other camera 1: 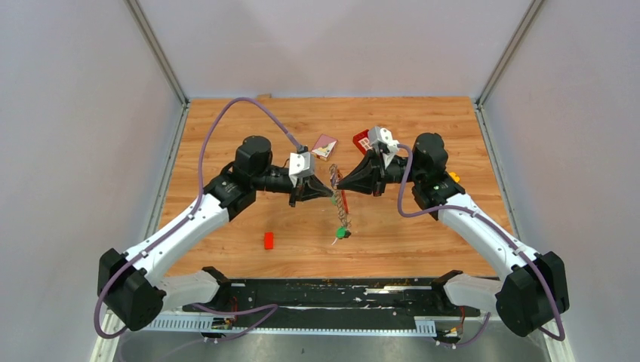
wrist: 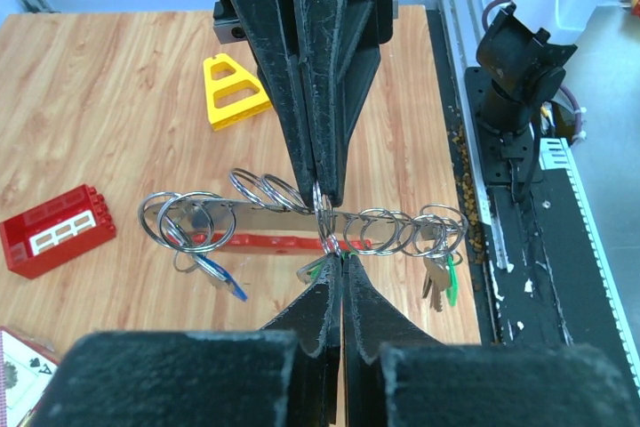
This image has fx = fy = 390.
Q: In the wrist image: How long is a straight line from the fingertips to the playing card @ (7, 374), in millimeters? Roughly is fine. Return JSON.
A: {"result_mm": 397}
